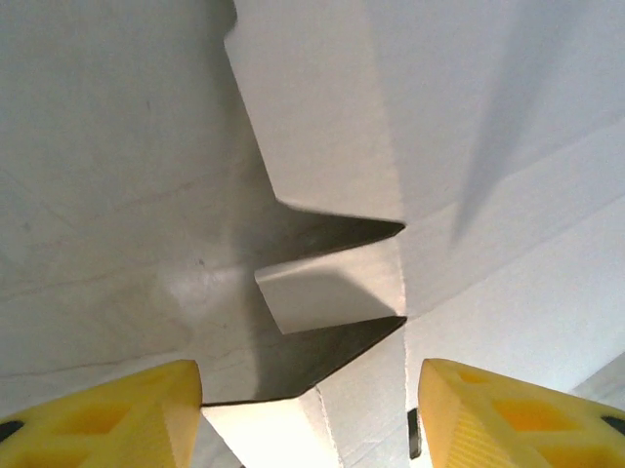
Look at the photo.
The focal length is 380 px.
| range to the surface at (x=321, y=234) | 107 mm. |
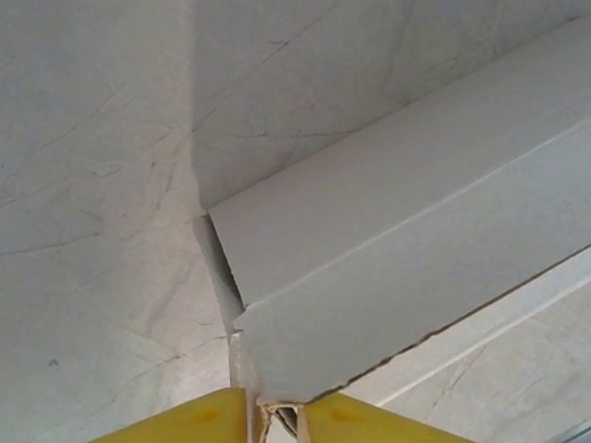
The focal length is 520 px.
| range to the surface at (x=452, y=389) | 274 mm. |
